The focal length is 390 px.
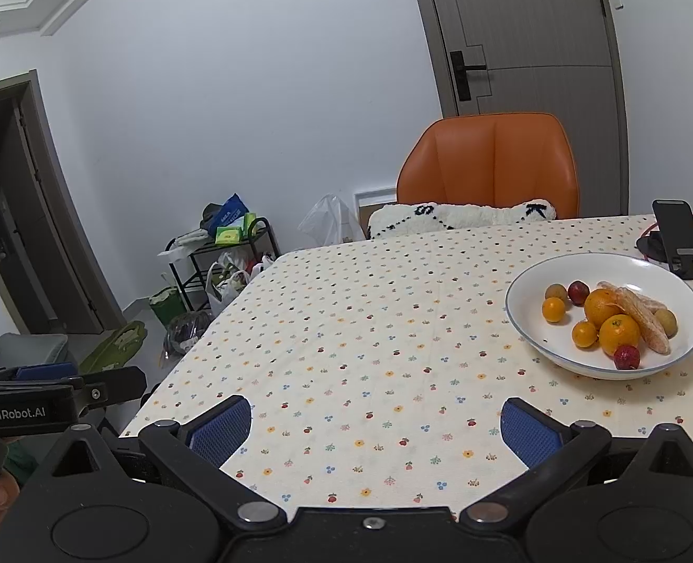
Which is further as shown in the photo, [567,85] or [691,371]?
[567,85]

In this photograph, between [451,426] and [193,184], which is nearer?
[451,426]

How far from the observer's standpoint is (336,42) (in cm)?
161.4

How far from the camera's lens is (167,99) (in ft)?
6.330

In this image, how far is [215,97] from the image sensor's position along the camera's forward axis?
6.151 ft

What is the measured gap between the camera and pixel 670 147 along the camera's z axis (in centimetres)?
103.5

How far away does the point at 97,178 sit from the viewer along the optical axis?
2.303m

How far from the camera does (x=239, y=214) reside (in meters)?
2.133

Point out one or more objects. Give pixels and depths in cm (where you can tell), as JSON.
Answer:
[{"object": "white bowl", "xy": [525, 322]}, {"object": "phone stand", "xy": [680, 246], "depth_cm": 36.9}, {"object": "orange chair", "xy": [488, 165], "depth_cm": 91.8}, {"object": "flowered tablecloth", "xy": [378, 338], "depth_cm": 43.2}]

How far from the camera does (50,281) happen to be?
2.575m

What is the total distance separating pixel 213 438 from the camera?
0.101 m

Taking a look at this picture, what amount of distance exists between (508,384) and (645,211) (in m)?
1.673

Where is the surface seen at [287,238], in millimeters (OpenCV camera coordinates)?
(-331, -243, 2187)

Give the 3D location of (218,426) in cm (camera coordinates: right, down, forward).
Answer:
(-3.8, 4.1, 10.4)

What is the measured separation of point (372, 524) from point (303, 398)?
0.333 metres

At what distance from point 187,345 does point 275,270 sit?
4.911 feet

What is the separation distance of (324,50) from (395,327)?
1.688 m

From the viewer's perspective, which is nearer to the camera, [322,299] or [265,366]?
[265,366]
